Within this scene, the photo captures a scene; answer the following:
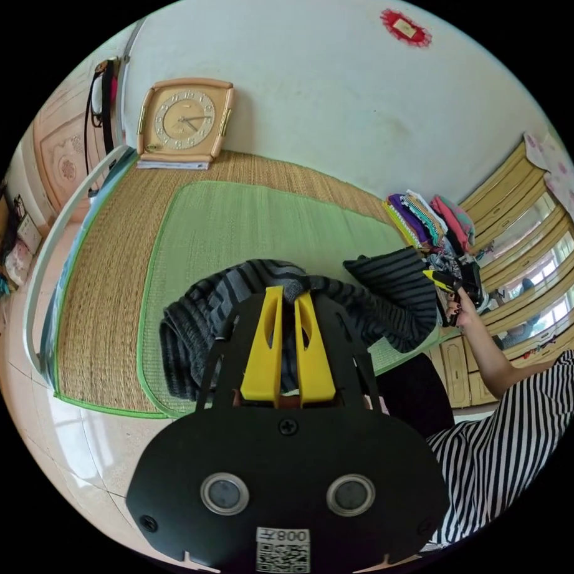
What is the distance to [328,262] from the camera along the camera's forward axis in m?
0.563

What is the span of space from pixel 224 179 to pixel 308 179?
416 mm

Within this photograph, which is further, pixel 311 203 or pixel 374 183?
pixel 374 183

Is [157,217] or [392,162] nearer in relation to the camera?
[157,217]

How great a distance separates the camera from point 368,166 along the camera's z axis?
82.0 centimetres

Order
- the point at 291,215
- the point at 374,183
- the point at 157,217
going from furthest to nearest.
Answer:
1. the point at 374,183
2. the point at 291,215
3. the point at 157,217

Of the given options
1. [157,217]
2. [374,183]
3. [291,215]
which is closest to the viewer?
[157,217]

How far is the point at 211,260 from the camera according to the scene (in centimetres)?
41.8

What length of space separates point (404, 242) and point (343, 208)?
47.4 centimetres

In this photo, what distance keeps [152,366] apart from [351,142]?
1161 millimetres

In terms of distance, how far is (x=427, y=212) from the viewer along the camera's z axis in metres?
0.801

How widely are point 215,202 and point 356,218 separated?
625 millimetres

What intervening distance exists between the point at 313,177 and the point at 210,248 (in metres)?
0.675

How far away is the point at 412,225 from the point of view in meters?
0.886

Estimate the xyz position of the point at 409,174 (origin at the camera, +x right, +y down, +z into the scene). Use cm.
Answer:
(80.1, -75.4, 84.9)

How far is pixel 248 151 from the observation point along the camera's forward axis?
26.82 inches

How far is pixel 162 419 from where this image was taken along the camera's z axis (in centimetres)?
22.8

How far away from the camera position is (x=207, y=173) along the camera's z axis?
0.552 meters

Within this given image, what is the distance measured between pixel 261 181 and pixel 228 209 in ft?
0.746

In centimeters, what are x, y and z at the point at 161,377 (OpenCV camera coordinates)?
(-24.8, 17.6, 26.3)

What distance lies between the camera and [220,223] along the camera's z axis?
477 millimetres

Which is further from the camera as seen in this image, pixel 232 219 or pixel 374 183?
pixel 374 183

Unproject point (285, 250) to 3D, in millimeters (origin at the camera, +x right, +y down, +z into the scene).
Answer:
(-5, -110, 517)
